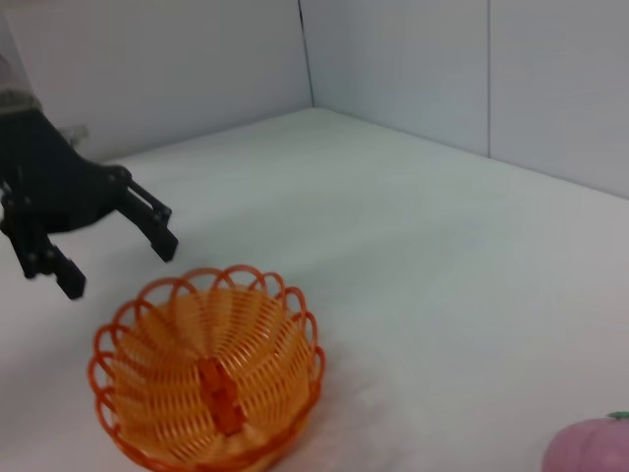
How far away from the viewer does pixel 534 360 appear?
13.28 inches

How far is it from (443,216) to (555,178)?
0.402 ft

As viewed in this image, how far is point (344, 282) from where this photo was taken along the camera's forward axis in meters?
0.443

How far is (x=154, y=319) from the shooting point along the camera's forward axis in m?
0.383

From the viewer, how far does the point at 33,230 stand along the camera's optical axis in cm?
36.9

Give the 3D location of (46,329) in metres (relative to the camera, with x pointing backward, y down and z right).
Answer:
(-0.447, 0.069, -0.204)

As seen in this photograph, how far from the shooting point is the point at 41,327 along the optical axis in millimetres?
450

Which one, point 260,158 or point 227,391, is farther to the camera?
point 260,158

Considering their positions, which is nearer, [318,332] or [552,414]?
[552,414]

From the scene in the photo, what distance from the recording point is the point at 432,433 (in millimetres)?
300

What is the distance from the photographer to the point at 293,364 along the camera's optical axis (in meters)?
0.328

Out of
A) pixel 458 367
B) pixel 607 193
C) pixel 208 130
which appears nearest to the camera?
pixel 458 367

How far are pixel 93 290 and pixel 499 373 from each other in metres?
0.329

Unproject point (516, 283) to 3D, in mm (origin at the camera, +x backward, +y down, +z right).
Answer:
(-410, 32, 134)

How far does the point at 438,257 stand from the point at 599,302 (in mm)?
119

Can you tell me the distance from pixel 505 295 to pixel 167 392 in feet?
0.733

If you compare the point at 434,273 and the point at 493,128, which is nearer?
the point at 434,273

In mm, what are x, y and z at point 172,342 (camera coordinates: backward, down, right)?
(-380, 67, -94)

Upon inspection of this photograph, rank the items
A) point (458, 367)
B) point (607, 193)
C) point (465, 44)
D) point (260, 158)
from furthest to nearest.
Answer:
point (260, 158) → point (465, 44) → point (607, 193) → point (458, 367)

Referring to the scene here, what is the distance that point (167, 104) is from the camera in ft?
2.774

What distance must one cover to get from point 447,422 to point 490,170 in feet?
1.160

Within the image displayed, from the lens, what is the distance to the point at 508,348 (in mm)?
349

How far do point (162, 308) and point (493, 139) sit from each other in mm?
388
